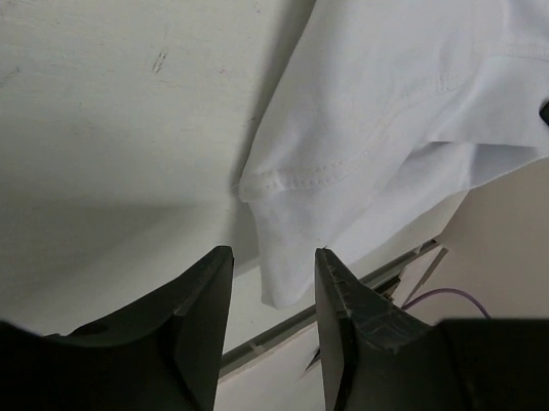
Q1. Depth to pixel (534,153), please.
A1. roughly 11 in

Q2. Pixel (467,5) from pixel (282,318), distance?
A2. roughly 10 in

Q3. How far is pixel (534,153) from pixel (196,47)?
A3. roughly 10 in

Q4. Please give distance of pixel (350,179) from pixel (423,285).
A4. roughly 28 in

